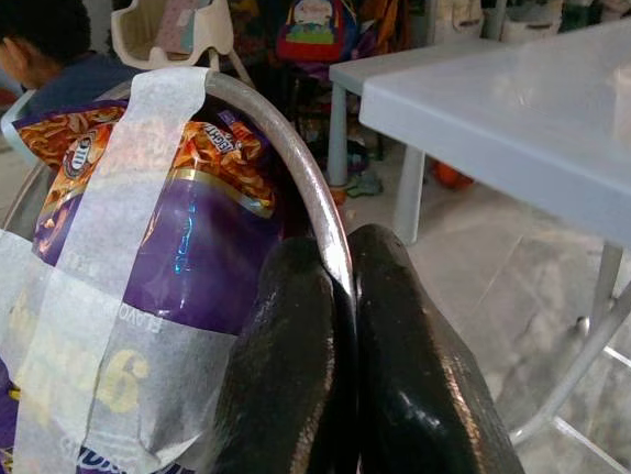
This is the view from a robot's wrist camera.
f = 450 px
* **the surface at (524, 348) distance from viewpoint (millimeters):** 1049
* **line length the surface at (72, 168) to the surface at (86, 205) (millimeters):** 22
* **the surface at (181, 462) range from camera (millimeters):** 100
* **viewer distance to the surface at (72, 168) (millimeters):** 132
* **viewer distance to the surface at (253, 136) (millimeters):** 110
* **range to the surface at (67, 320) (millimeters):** 111
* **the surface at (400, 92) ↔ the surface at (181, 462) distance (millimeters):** 383
